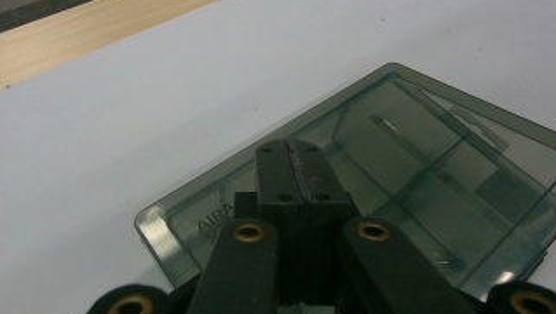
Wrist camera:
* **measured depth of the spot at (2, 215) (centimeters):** 22.0
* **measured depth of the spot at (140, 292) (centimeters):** 5.9
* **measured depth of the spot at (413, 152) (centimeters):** 22.9
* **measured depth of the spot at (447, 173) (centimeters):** 22.4
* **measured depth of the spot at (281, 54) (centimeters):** 32.6
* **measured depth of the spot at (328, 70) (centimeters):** 32.2
